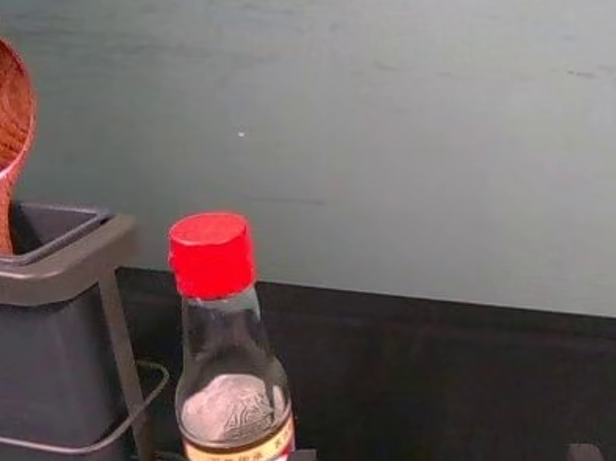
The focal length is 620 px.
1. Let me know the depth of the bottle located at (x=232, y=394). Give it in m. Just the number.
0.250
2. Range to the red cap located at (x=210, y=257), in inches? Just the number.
8.8
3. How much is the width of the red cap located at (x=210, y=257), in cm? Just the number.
3.0
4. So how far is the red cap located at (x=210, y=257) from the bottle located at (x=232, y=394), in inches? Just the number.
2.4
